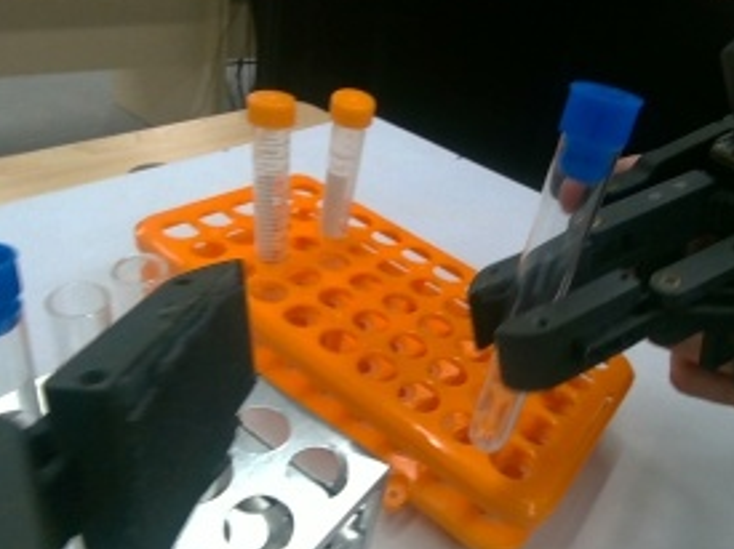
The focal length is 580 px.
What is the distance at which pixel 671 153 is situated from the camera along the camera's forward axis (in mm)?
182

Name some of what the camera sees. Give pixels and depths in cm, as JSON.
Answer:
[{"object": "orange rack", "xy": [377, 321], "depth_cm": 28.0}, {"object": "tube", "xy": [561, 211], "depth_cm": 13.7}]

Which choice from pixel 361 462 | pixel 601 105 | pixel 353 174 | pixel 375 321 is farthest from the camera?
pixel 353 174

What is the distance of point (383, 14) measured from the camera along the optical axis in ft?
4.407

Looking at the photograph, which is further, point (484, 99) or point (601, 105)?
point (484, 99)

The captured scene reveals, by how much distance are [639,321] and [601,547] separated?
15.4 centimetres

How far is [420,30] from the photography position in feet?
4.212

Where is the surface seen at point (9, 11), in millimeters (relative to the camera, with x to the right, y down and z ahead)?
(-812, -603, 1428)

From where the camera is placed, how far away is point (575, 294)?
0.144 m

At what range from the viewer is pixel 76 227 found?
385 millimetres

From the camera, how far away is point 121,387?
0.227 ft

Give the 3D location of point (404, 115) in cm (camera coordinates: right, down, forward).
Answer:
(9.2, -38.0, 138.9)

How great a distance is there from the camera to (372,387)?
237 mm

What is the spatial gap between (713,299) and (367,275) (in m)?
0.190

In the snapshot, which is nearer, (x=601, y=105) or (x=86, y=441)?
(x=86, y=441)

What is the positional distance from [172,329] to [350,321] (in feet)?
0.632

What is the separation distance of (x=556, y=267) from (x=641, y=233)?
4.5 cm

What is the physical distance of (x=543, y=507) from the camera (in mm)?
203
